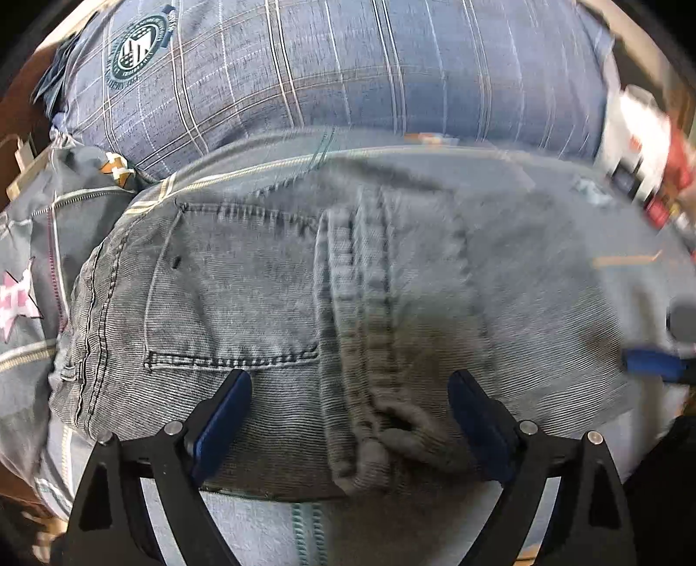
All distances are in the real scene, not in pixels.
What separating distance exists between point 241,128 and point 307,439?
42.3 centimetres

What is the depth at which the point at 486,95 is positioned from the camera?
33.8 cm

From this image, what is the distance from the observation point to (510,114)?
14.03 inches

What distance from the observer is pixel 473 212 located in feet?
0.641

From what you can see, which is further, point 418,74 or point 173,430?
point 418,74

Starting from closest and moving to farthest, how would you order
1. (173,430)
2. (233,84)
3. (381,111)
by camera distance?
(173,430), (233,84), (381,111)

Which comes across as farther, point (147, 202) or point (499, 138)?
point (499, 138)

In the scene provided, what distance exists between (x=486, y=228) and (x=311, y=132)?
316 mm

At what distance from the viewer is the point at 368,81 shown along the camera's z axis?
329mm

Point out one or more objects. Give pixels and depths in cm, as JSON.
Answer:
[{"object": "blue plaid pillow", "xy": [331, 74], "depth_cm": 31.5}]

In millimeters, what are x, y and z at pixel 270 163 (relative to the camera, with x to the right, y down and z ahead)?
(-100, -155, 313)

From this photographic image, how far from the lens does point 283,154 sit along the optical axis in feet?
1.076

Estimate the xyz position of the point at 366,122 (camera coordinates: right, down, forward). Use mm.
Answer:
(30, -261, 378)

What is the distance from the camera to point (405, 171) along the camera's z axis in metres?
0.229

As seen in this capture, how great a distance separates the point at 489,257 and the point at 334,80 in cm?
34.9

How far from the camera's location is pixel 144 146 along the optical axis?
31.8cm

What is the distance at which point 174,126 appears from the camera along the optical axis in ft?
1.033

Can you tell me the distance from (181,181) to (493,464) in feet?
1.468
